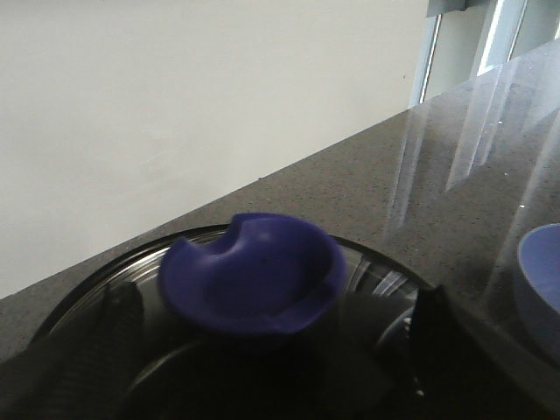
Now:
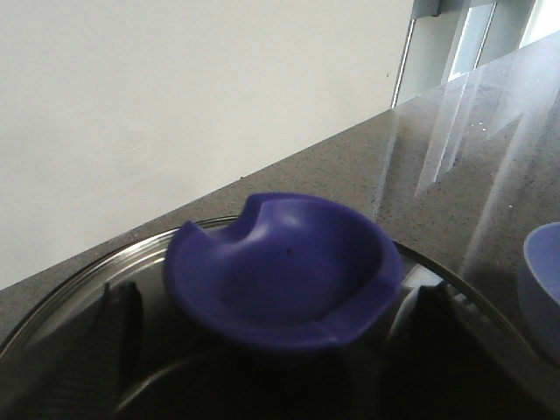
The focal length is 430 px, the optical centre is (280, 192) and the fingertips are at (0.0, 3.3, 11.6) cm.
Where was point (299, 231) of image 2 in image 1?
[273, 245]
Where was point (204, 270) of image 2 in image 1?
[191, 276]
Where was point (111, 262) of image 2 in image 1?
[132, 259]
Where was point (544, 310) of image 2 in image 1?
[532, 308]
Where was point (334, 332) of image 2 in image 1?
[280, 324]
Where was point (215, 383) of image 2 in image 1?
[214, 362]
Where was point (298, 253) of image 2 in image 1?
[272, 262]
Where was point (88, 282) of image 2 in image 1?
[111, 275]
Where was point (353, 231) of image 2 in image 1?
[313, 245]
